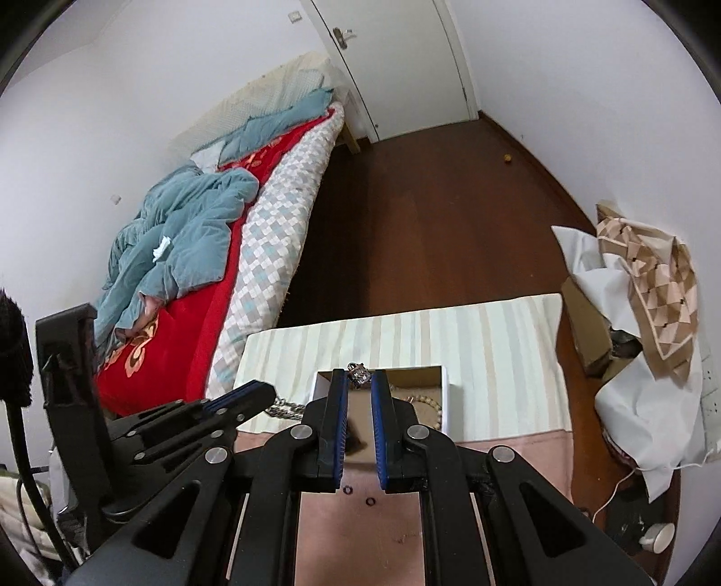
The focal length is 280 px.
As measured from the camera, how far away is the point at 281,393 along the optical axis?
18.56 inches

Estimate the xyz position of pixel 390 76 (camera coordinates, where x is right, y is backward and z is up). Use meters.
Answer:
(0.235, -1.522, 1.695)

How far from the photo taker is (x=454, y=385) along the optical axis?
0.372 m

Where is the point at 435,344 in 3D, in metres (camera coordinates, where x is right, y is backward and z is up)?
(0.120, -0.420, -0.058)

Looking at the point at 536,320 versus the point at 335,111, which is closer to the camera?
the point at 536,320

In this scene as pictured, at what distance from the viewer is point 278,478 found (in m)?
0.059

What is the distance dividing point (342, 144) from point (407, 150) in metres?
0.628

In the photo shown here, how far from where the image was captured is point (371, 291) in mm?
1131

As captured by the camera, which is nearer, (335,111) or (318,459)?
(318,459)

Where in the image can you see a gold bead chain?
(422,400)

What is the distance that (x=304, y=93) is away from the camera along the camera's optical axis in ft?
5.015

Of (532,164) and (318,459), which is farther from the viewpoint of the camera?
(532,164)

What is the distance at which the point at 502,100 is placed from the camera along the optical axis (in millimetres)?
1189

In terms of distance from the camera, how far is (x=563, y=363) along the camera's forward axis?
2.230 feet

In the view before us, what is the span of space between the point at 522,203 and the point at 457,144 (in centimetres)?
79.1

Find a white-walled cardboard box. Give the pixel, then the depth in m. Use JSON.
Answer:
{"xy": [444, 397], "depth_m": 0.299}

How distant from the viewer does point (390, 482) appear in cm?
6.6

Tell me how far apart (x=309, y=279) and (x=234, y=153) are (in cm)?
119.6

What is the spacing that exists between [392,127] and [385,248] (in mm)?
1365
